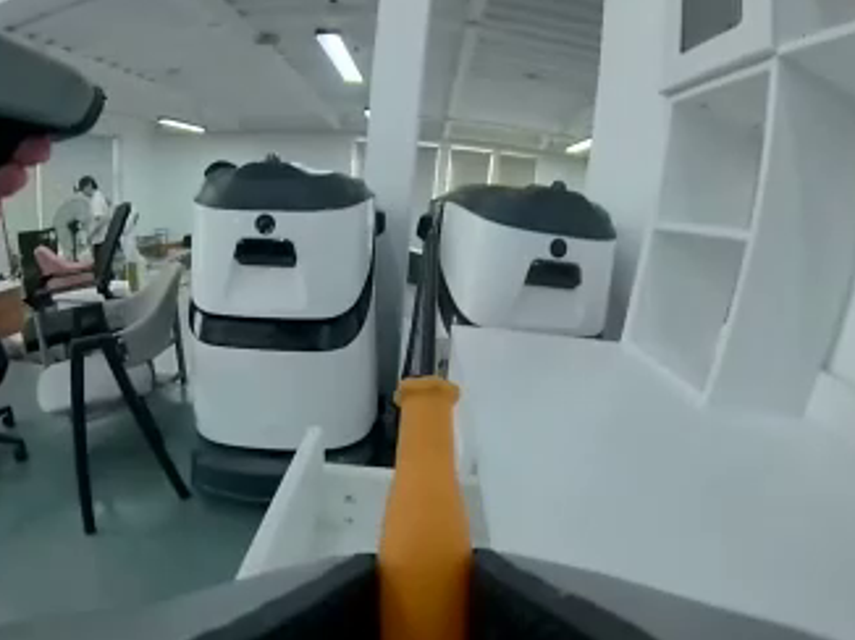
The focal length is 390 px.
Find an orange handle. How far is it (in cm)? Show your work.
Location: (423, 552)
Edge pixels: (378, 556), (470, 556)
Apparent size = 470 − 378 = 92 px
True size ≈ 2.5 cm
Depth = focal length × true size ÷ apparent size = 390 × 2.5 ÷ 92 = 10.6 cm
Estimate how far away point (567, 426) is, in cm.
43.5
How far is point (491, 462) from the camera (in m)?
0.361
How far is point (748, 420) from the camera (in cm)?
46.6
